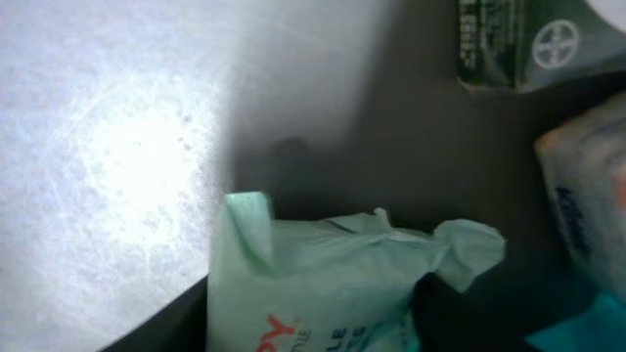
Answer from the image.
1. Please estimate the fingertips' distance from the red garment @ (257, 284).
not in frame
2. Point to a pale green packet.
(323, 284)
